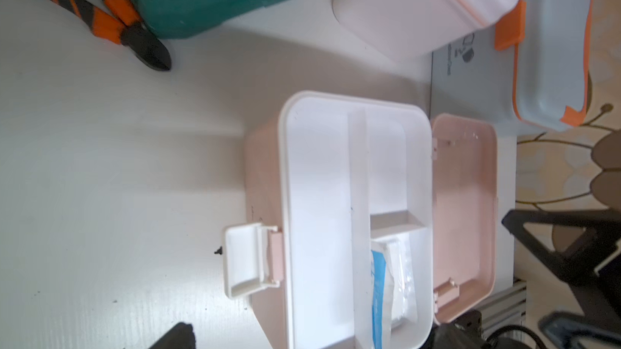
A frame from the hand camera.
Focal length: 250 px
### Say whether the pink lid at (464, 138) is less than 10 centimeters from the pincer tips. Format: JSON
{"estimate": false}

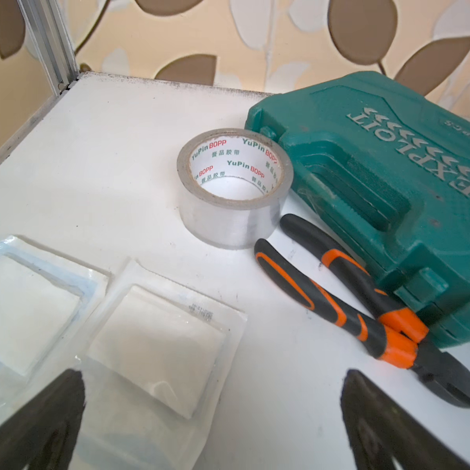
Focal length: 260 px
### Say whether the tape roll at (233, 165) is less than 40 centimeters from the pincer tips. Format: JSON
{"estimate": true}

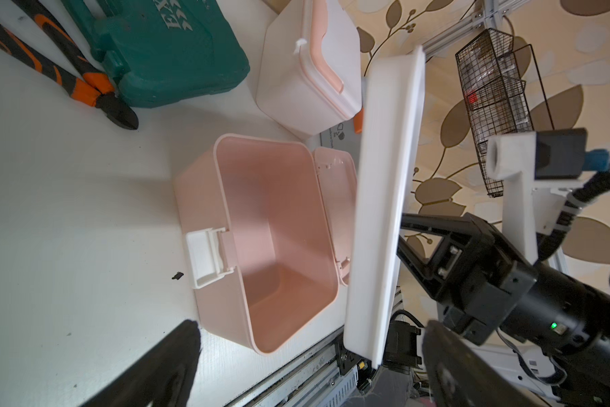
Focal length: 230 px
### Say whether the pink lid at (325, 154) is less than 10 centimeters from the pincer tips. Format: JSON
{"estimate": false}

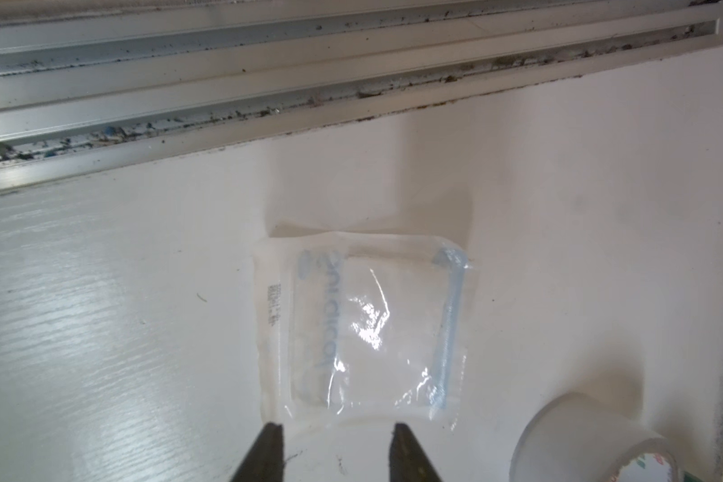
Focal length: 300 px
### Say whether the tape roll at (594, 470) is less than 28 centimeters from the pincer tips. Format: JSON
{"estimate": true}

